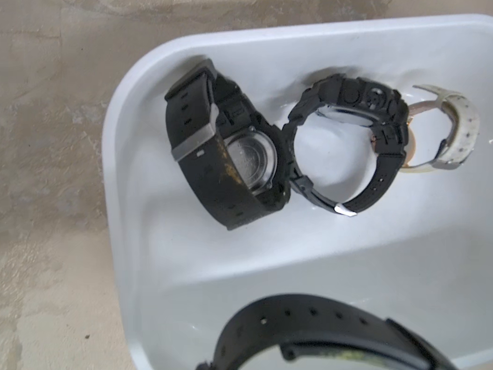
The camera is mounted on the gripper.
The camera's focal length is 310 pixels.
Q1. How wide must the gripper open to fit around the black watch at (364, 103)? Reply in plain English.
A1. Somewhere near 77 millimeters.

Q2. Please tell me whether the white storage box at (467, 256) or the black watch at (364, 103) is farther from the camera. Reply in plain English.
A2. The white storage box, by depth.

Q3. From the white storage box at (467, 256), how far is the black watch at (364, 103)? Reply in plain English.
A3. About 139 millimeters, straight-line.

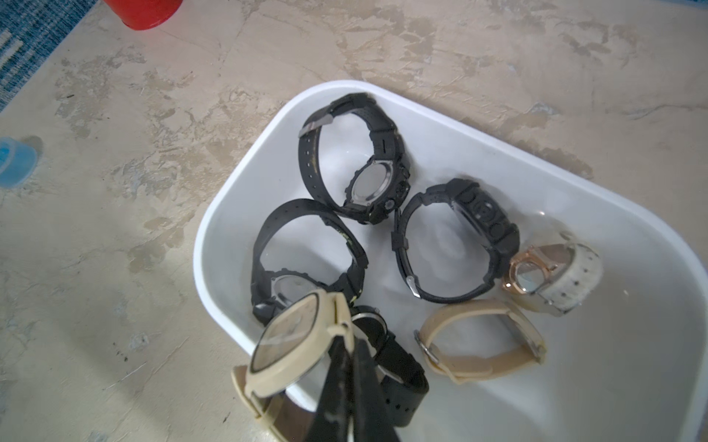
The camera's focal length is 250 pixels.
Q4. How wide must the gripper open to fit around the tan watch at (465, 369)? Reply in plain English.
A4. Somewhere near 64 millimeters.

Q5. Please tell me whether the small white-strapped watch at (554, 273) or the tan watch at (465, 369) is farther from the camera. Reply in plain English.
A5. The tan watch, by depth.

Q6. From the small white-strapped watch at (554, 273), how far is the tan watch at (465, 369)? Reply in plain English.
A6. About 76 millimeters, straight-line.

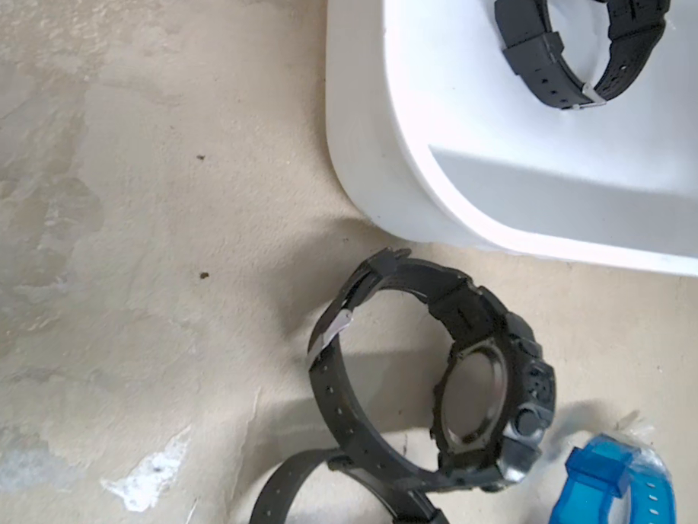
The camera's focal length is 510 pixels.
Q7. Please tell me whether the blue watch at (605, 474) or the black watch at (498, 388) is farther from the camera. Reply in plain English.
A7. The blue watch, by depth.

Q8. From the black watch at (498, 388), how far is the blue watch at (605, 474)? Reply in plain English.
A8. About 84 millimeters, straight-line.

